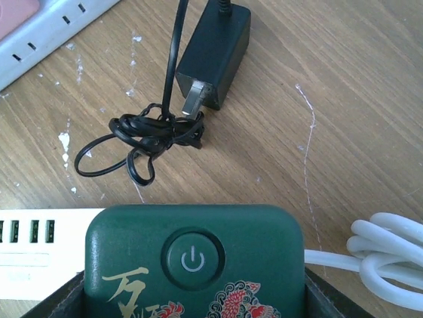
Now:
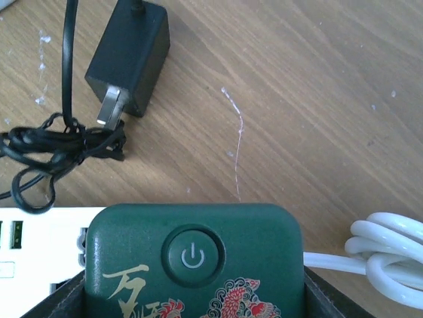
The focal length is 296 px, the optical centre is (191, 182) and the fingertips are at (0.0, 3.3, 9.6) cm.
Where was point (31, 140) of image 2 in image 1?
[136, 125]
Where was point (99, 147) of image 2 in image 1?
[184, 135]
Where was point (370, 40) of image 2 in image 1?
out of view
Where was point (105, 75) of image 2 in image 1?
[192, 71]
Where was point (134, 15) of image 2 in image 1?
[221, 17]
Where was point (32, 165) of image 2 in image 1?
[136, 146]
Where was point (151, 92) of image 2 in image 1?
[228, 87]
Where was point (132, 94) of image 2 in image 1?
[215, 88]
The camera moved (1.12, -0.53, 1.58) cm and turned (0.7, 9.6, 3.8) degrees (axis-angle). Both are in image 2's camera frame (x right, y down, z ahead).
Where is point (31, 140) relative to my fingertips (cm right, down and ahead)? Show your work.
Match in image 1: (136, 125)
Lens distortion: small
With the camera's turn undone = (136, 125) rotated by (-0.7, -9.6, -3.8) degrees = (79, 132)
Parallax in x = 79 − 31 = 48 px
Pixels from centre = 79 − 191 = -112 px
Depth = (focal length × move right − pixels from centre × move ahead) / parallax = (296 × 1.12 − (-112) × 1.58) / 48 = (331.52 − (-176.96)) / 48 = 508.48 / 48 = 10.6 cm
Right of the camera = (x − centre x) × depth / focal length = (31 − 191) × 10.6 / 296 = -5.7 cm
Down from the camera = (y − centre y) × depth / focal length = (140 − 182) × 10.6 / 296 = -1.5 cm
Offset = (right, down, depth) − fingertips = (-5.7, -1.5, 10.6) − (0.0, 3.3, 9.6) = (-5.7, -4.8, 1.0) cm
Between the fingers? no
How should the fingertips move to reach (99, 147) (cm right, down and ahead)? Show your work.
Match in image 1: (184, 135)
Lens distortion: small
With the camera's turn undone = (184, 135) rotated by (-0.7, -9.6, -3.8) degrees = (131, 140)
Parallax in x = 131 − 99 = 32 px
Pixels from centre = 131 − 191 = -60 px
Depth = (focal length × move right − pixels from centre × move ahead) / parallax = (296 × 1.12 − (-60) × 1.58) / 32 = (331.52 − (-94.8)) / 32 = 426.32 / 32 = 13.3 cm
Right of the camera = (x − centre x) × depth / focal length = (99 − 191) × 13.3 / 296 = -4.1 cm
Down from the camera = (y − centre y) × depth / focal length = (147 − 182) × 13.3 / 296 = -1.6 cm
Offset = (right, down, depth) − fingertips = (-4.1, -1.6, 13.3) − (0.0, 3.3, 9.6) = (-4.1, -4.9, 3.7) cm
Between the fingers? no
